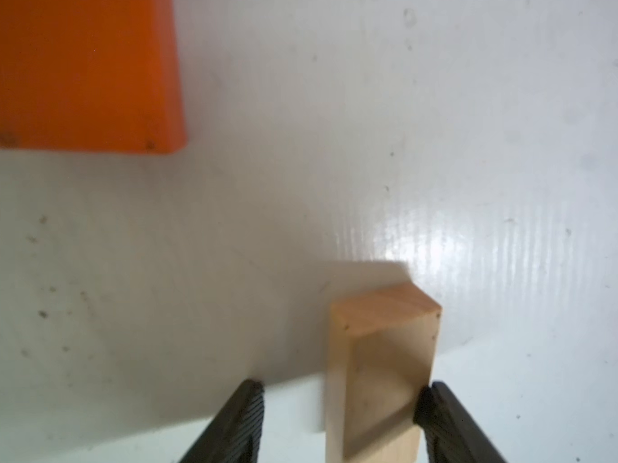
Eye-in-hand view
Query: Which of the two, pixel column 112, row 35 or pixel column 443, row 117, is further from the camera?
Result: pixel column 443, row 117
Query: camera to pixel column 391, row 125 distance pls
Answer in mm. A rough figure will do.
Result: 73
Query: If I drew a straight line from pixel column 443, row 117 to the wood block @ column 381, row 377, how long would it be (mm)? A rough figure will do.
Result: 67
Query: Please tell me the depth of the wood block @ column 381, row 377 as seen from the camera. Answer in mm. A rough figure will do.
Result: 81
